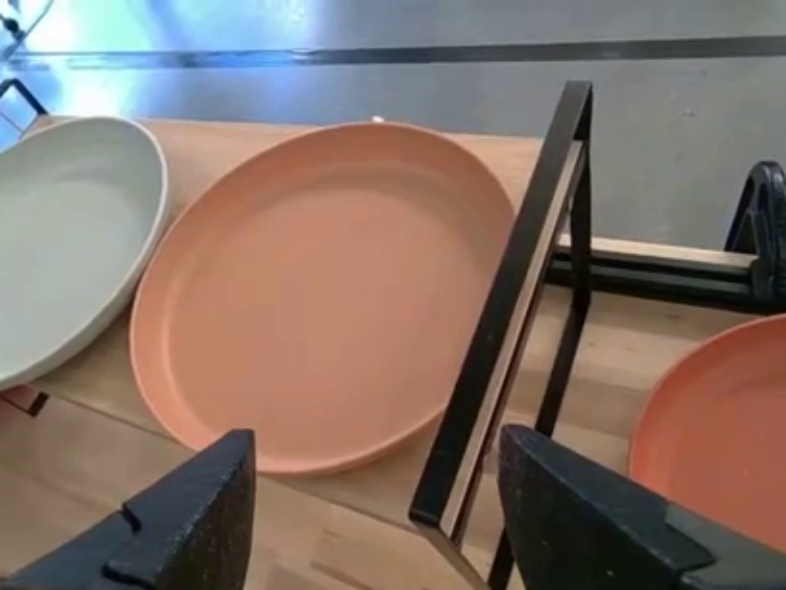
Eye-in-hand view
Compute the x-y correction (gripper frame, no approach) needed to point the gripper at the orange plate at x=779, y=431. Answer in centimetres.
right by 23.6 and down by 10.3
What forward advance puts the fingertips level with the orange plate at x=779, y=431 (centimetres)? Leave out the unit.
20.0
